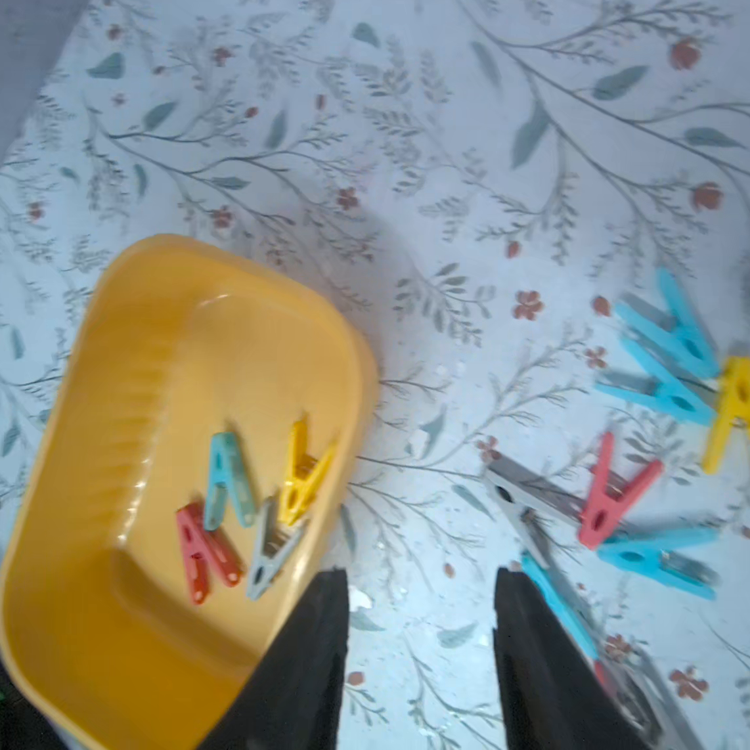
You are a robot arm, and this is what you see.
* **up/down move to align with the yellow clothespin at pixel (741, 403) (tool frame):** down 3.1 cm
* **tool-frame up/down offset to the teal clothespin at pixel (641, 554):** down 9.8 cm
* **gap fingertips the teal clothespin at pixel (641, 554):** 17.5 cm
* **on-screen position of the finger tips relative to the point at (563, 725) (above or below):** above
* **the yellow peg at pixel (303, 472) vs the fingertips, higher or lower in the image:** higher
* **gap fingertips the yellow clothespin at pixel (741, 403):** 20.0 cm
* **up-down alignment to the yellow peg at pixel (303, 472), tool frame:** down 9.3 cm
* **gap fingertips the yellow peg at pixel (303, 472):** 18.6 cm
